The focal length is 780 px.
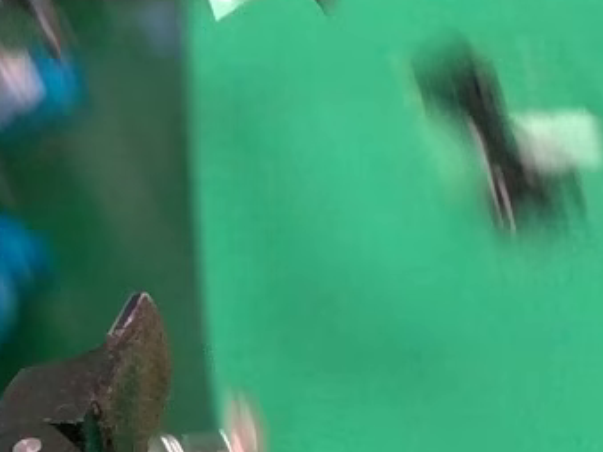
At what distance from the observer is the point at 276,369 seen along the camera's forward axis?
18.19 inches

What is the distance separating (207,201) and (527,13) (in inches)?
12.66

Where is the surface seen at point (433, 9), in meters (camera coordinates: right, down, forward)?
(0.114, -0.185, 0.669)

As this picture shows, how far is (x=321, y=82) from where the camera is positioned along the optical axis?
0.621 metres

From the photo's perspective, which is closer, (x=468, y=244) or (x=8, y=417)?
(x=8, y=417)

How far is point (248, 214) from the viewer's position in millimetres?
541

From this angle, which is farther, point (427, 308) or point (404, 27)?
point (404, 27)

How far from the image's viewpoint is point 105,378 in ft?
0.385

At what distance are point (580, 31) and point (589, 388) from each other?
33.2cm

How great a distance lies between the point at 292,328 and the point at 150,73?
1282mm

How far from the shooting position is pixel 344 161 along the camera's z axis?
22.18 inches

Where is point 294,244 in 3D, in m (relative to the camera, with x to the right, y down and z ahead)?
(-0.004, 0.013, 0.521)

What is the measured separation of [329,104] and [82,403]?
510 mm

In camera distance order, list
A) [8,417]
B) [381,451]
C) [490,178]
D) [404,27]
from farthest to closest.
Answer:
[404,27] → [490,178] → [381,451] → [8,417]

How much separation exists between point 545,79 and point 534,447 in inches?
12.13

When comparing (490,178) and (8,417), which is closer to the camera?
(8,417)

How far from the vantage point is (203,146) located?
0.586 metres

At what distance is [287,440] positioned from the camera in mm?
432

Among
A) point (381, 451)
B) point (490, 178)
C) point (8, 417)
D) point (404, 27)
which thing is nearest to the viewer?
point (8, 417)

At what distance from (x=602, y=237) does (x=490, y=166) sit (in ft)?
0.307

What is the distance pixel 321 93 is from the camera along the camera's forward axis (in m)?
0.612

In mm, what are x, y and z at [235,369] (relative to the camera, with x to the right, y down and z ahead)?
(-38, 86, 465)

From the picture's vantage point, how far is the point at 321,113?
0.598m
